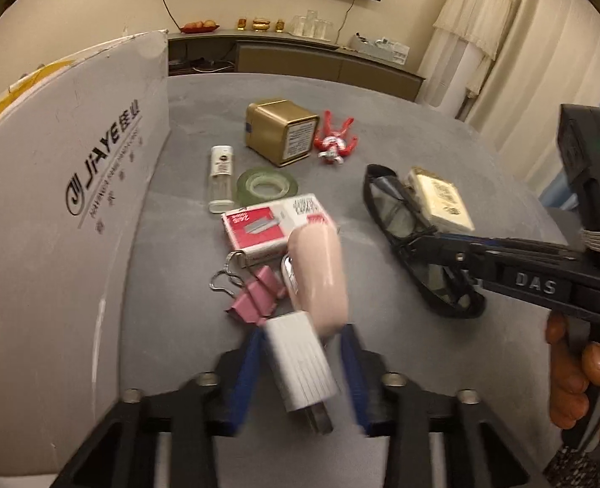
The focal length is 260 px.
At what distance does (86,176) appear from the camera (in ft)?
0.276

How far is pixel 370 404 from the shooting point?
0.217 feet

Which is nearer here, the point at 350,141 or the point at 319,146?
the point at 319,146

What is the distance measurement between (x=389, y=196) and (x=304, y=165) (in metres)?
0.086

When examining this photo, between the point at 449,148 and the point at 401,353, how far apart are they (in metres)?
0.393

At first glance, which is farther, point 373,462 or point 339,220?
point 339,220

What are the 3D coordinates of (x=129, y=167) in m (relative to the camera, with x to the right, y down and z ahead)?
(-0.110, -0.052, 0.136)

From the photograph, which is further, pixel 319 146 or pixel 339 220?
pixel 319 146

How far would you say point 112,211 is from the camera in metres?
0.116

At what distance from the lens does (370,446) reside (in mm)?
103

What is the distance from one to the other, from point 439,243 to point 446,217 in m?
0.057

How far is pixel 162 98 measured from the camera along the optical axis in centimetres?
19.3

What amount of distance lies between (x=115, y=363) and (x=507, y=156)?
6.579 ft

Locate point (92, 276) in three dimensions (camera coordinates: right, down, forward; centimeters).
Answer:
(-9.7, 1.3, 9.1)

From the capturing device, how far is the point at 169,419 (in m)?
0.057

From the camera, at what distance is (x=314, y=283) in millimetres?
123

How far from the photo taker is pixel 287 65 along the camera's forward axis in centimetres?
117.0
